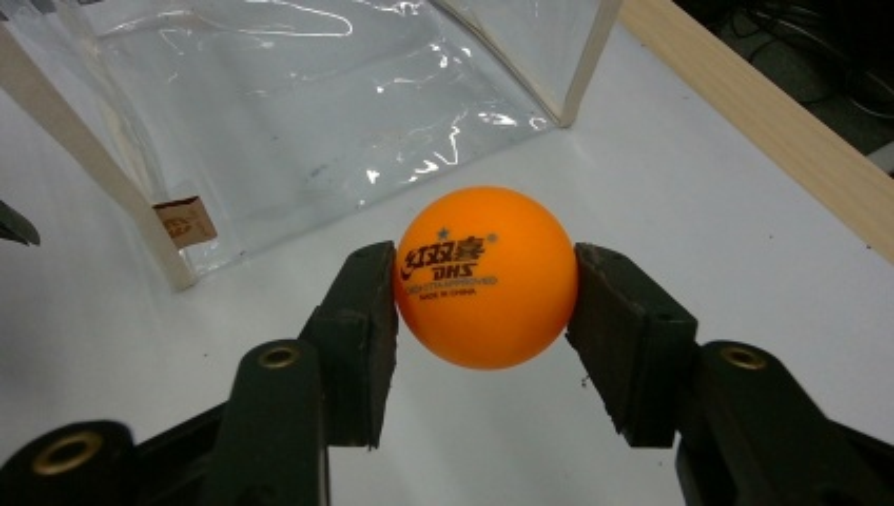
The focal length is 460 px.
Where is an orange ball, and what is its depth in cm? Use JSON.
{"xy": [486, 262], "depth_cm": 6.9}
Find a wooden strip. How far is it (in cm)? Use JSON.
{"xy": [817, 159], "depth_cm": 33.4}
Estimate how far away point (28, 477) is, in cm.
5.1
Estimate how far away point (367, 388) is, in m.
0.070
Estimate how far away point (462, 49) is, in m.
0.326
